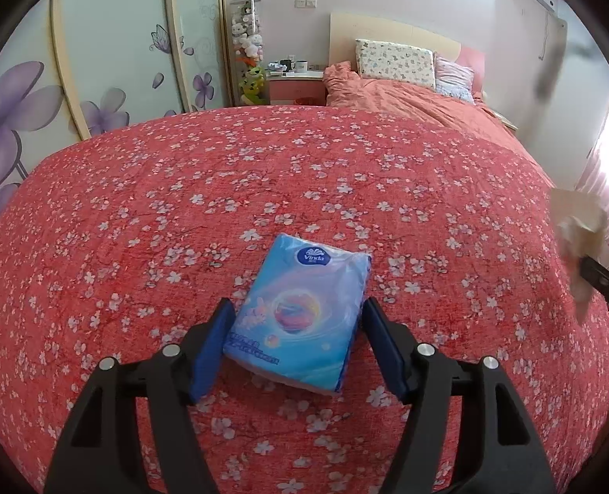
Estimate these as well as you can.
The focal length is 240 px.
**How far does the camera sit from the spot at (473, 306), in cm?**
12.4 cm.

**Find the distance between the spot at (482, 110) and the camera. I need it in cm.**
130.2 cm.

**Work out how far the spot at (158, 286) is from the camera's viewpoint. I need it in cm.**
12.9 cm.

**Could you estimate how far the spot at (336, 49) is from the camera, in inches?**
54.7 in.

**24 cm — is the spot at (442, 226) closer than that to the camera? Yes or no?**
Yes.

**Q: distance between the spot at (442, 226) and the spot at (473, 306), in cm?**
7.0 cm.

